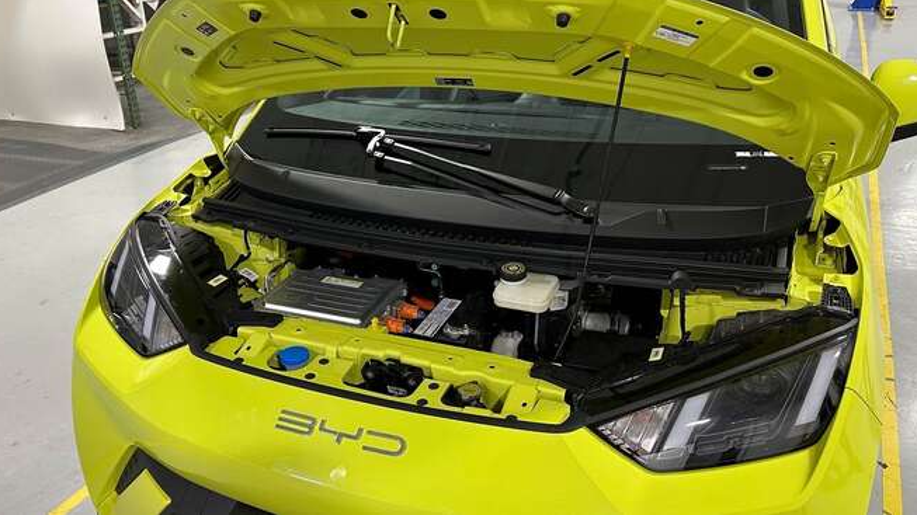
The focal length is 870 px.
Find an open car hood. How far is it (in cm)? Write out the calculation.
Pixel: (510, 52)
Opposite edges: (156, 18), (886, 97)
Size in the image = sqrt((886 - 156)**2 + (97 - 18)**2) = 734 px
Physical size ~ 122.7 cm
Distance = focal length * physical size / size in the image = 870 * 122.7 / 734 = 145.4 cm
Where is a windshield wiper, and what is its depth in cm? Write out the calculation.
Pixel: (455, 167)
Opposite edges: (264, 131), (590, 206)
Size in the image = sqrt((590 - 264)**2 + (206 - 131)**2) = 335 px
Physical size ~ 68.0 cm
Distance = focal length * physical size / size in the image = 870 * 68.0 / 335 = 176.6 cm
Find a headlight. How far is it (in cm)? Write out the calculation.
Pixel: (739, 414)
Opposite edges: (624, 451), (843, 380)
Size in the image = sqrt((843 - 624)**2 + (451 - 380)**2) = 230 px
Physical size ~ 34.5 cm
Distance = focal length * physical size / size in the image = 870 * 34.5 / 230 = 130.5 cm
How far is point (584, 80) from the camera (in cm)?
149.1
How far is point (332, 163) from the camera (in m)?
1.906
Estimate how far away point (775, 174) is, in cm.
166.3
